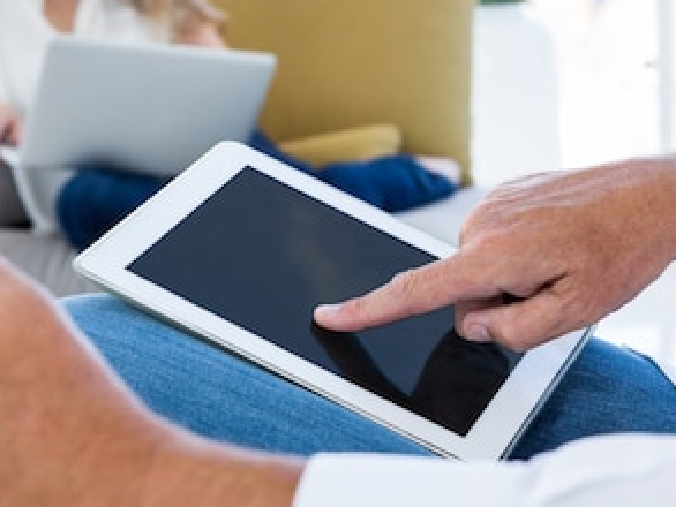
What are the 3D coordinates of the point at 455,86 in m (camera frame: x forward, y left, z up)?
(3.29, -0.21, 0.30)

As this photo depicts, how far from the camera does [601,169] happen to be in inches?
41.4

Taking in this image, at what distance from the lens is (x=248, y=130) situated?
2.80 metres

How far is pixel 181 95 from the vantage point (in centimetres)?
262

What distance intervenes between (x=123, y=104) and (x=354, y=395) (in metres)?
1.74

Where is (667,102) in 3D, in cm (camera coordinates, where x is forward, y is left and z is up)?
(480, -87, 40)

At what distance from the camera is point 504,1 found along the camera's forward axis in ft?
15.1

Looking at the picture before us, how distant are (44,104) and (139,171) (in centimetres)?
21

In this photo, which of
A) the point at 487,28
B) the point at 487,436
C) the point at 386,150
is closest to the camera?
the point at 487,436

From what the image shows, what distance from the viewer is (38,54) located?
10.4ft

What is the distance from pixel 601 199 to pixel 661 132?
3.91 m

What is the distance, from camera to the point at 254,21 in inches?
132

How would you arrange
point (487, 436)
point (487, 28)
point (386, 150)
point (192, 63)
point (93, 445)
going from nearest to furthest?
point (93, 445) → point (487, 436) → point (192, 63) → point (386, 150) → point (487, 28)

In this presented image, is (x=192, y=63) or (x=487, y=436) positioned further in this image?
(x=192, y=63)

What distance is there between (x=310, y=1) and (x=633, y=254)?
237 cm

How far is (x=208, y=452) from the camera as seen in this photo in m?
0.61

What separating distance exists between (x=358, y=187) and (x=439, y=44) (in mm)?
550

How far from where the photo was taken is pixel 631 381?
1056 mm

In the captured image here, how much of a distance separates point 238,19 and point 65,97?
85 cm

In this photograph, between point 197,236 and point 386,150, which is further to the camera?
point 386,150

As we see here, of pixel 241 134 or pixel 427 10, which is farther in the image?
pixel 427 10

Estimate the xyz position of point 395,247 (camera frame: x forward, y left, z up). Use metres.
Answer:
(1.02, -0.03, 0.00)

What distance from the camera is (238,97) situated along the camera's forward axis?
2.68m
